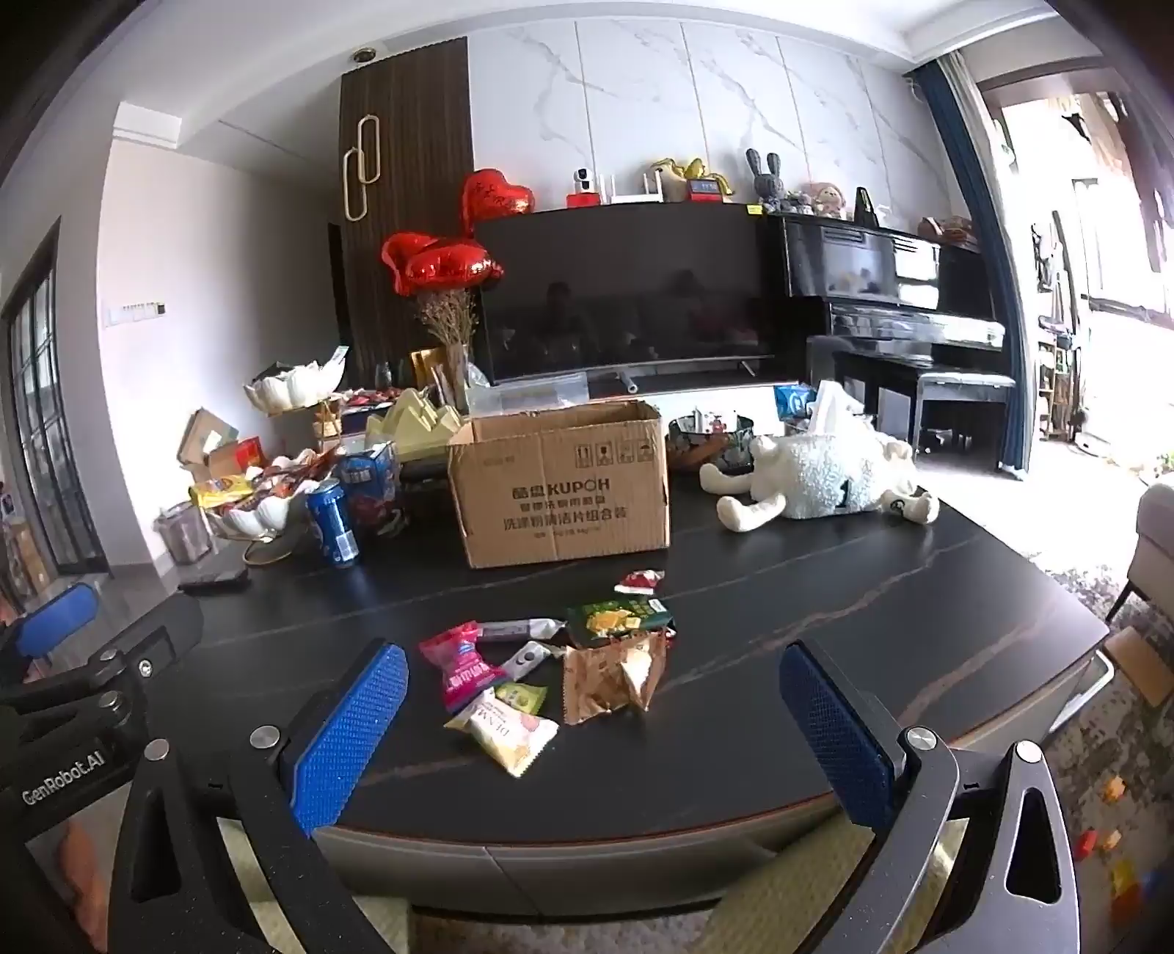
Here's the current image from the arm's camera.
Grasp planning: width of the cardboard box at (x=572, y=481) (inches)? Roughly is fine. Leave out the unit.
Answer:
9
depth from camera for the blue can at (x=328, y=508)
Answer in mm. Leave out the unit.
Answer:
522
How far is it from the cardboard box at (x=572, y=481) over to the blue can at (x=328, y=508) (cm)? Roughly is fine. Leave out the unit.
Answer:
33
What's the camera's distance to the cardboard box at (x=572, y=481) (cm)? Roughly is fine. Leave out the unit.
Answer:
47
